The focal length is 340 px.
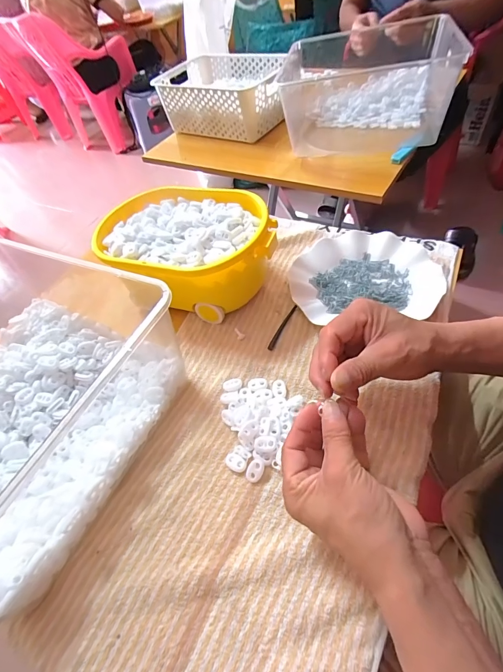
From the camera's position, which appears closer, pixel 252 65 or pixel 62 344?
pixel 62 344

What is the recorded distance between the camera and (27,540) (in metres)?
0.296

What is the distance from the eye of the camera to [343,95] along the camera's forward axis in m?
0.801

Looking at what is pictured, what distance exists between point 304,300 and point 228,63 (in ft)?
2.543

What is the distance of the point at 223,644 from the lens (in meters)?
0.264

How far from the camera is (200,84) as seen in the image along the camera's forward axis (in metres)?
0.900

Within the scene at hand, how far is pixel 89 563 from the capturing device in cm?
31.6

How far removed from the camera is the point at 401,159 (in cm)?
63.8

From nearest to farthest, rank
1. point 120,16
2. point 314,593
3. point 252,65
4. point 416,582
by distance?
point 416,582, point 314,593, point 252,65, point 120,16

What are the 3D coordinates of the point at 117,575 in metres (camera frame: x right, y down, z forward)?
(-0.120, 0.215, 0.305)

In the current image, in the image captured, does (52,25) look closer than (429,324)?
No

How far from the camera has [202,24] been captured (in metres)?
1.165

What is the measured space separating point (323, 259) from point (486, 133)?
5.196ft

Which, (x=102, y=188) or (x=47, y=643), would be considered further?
(x=102, y=188)

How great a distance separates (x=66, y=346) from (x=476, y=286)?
1160mm

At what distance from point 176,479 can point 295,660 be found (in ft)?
0.562

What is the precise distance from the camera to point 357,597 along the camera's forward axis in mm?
265

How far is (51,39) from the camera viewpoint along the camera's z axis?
1.692 m

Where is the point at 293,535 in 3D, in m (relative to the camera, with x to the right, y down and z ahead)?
(0.037, 0.175, 0.299)

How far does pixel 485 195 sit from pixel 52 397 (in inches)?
63.43

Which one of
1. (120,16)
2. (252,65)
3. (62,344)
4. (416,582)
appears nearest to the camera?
(416,582)

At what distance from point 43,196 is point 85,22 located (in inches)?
35.12

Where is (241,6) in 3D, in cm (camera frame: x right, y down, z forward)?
(-4.0, -128.1, 132.3)
